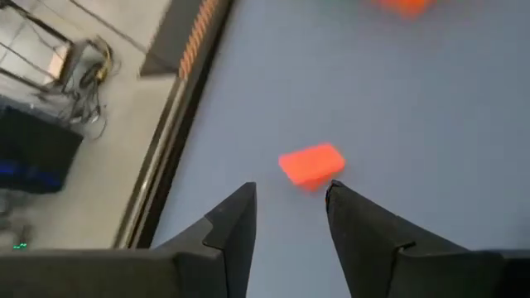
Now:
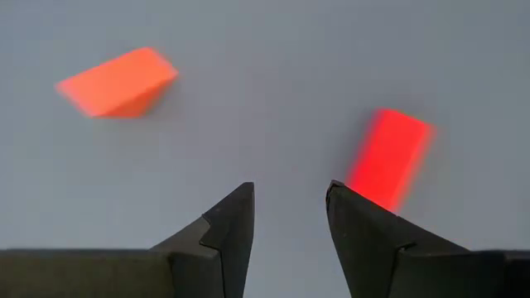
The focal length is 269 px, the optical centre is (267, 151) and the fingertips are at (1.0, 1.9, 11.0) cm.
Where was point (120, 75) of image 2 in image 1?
[313, 159]
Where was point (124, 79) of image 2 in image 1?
[315, 161]
